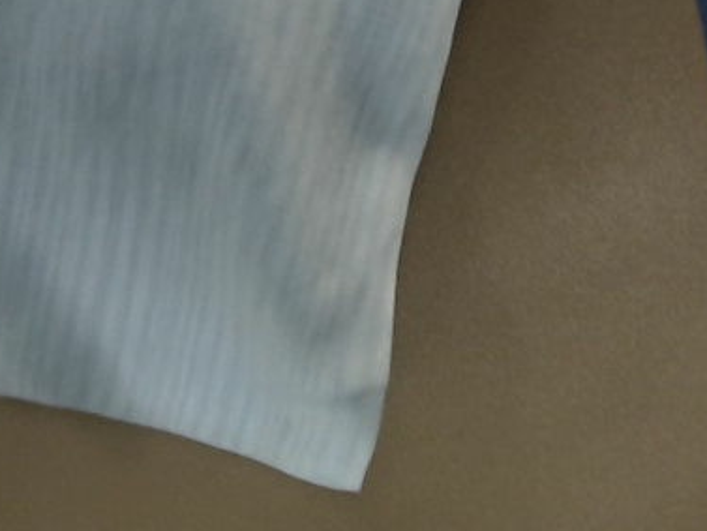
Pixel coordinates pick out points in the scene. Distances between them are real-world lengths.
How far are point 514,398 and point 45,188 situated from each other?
0.13 metres

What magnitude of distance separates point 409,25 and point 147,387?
113mm

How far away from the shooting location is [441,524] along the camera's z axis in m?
0.25

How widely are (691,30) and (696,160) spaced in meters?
0.03

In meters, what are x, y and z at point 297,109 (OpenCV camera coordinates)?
(-0.013, -0.036, 0.202)

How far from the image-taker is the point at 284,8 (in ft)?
0.64

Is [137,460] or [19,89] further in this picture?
[137,460]

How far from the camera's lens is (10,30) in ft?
0.64

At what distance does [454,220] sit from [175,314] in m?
0.07

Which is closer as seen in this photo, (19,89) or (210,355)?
(19,89)

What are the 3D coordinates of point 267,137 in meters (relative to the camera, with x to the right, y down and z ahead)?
(-0.020, -0.030, 0.204)

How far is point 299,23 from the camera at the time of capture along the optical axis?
196mm

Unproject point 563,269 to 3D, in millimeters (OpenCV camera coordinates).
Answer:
(54, 1, 222)

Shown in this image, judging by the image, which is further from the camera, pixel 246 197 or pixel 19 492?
pixel 19 492

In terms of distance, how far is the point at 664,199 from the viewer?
0.712ft

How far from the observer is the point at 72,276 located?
0.21 m

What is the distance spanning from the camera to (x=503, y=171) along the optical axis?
21.1 centimetres

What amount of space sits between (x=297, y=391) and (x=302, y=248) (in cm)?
4.1

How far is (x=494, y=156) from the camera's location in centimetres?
21.0

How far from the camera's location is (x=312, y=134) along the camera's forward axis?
20.5 cm

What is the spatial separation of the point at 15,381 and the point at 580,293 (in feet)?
0.48
